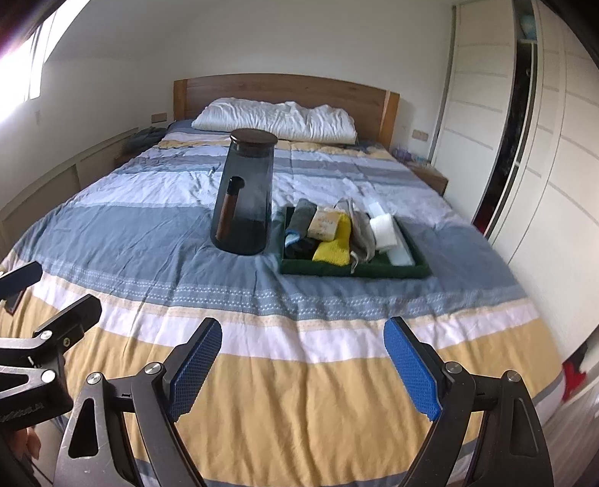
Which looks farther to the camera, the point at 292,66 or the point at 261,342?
the point at 292,66

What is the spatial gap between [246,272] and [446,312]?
1.281ft

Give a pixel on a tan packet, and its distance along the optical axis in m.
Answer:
(323, 224), 0.466 m

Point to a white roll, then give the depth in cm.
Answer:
(384, 229), 51.6 cm

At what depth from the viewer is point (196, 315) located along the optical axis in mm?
324

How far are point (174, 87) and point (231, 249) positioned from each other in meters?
1.822

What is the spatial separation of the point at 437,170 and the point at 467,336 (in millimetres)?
1896

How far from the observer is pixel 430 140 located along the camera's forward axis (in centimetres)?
180.1

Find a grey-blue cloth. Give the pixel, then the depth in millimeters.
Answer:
[297,220], 495 millimeters

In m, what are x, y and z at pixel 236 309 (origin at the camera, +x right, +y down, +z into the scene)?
(-0.097, 0.101, 0.344)

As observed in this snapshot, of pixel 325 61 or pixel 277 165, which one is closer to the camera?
pixel 277 165

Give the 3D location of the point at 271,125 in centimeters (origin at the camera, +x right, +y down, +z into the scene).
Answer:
(-16.8, -71.7, 129.8)

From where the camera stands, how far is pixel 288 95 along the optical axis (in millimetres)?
1538

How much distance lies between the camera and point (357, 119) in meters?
1.648

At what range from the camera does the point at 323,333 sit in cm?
33.0

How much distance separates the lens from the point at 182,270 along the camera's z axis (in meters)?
0.399

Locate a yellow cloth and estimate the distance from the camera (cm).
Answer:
[334,243], 44.8 cm

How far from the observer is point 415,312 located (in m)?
0.378

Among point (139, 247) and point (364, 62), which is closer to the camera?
point (139, 247)

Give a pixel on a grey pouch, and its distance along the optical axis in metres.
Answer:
(361, 233), 0.516 metres

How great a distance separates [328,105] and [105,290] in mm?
1623

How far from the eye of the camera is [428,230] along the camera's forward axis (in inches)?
24.35
